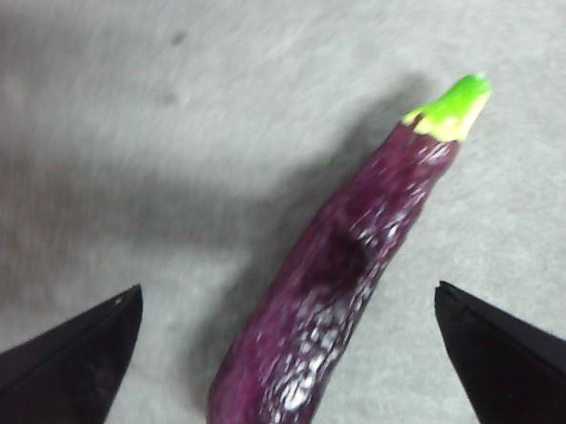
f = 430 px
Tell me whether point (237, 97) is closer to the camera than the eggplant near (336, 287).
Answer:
No.
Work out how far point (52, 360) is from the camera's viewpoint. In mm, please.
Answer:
89 millimeters.
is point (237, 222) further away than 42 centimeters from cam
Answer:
No.
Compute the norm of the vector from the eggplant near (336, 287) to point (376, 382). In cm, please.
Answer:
6.4 centimeters.
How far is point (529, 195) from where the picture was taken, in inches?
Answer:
7.5 inches.
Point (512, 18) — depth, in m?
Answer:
0.187 meters.
